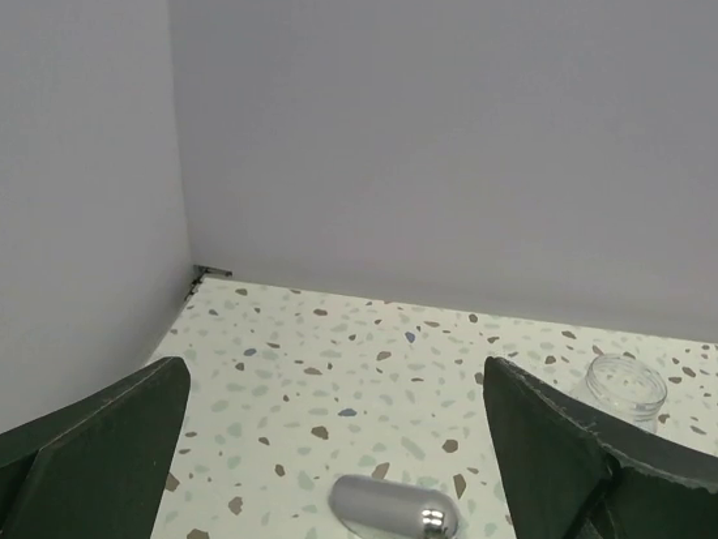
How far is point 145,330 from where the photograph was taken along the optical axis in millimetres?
629

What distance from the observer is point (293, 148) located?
25.82 inches

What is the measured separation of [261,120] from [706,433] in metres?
0.629

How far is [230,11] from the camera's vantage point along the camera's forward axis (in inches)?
22.96

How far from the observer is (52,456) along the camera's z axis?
82 mm

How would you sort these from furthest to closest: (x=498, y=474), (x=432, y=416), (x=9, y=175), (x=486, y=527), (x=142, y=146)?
1. (x=142, y=146)
2. (x=432, y=416)
3. (x=498, y=474)
4. (x=486, y=527)
5. (x=9, y=175)

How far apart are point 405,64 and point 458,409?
39.2 centimetres

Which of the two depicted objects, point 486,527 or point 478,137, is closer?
point 486,527

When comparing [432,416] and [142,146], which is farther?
[142,146]

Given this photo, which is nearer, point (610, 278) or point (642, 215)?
point (642, 215)

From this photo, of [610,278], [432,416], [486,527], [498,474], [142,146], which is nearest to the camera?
[486,527]

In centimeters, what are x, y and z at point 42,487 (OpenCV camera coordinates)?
(-5.0, 3.4, 7.9)

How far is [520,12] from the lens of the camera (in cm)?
54.6

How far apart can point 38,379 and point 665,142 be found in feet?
2.304

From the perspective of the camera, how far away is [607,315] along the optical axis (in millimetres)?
720

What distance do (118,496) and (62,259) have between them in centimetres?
41.9

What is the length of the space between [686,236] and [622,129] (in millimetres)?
175

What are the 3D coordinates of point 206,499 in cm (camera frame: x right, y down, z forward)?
(-13.2, 19.9, 43.3)

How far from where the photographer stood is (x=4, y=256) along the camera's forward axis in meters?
0.388

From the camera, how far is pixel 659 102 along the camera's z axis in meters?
0.573

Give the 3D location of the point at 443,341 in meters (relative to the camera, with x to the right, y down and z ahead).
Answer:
(0.107, 0.092, 0.646)

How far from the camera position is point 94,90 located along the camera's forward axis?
47.7cm

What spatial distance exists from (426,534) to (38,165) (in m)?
0.431
